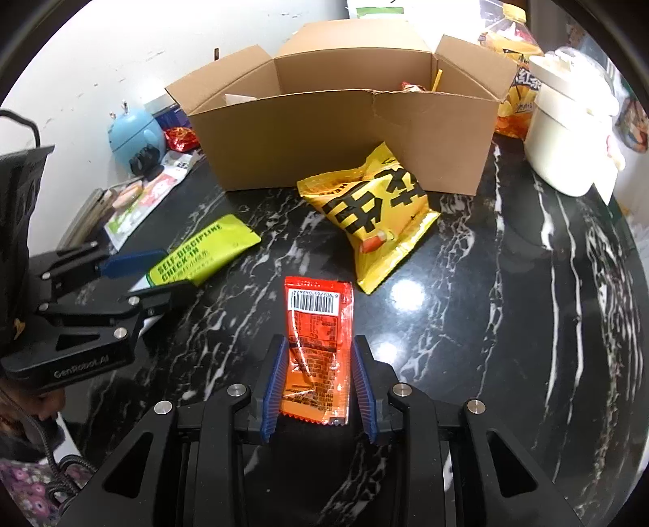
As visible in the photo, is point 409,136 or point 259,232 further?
point 259,232

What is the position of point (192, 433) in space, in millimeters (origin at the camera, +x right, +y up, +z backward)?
(-41, -50, -61)

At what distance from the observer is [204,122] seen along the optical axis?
0.500ft

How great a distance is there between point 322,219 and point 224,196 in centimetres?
10.7

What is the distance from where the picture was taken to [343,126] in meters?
0.143

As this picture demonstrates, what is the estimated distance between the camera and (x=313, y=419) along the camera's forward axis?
0.109 metres

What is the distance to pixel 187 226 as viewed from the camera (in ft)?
0.675

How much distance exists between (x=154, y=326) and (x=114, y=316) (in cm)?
6.3

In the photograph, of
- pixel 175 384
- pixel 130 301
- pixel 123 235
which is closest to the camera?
pixel 130 301

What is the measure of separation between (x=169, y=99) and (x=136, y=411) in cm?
42.0

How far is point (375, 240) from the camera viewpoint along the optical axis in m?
0.134

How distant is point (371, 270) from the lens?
14.4 cm

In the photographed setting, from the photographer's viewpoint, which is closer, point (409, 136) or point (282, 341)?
point (282, 341)

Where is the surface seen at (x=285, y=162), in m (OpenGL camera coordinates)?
(-0.027, 0.090, -0.181)

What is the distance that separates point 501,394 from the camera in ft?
0.322

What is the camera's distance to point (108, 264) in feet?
0.440

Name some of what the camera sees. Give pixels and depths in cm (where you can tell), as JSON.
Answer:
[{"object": "puffy yellow bag", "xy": [369, 211], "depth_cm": 13.0}, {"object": "glossy black bench", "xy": [527, 324], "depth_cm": 11.3}, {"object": "white lidded pot", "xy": [568, 134]}, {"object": "small orange-red sachet", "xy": [319, 349], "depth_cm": 12.2}]

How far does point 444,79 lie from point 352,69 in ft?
0.447
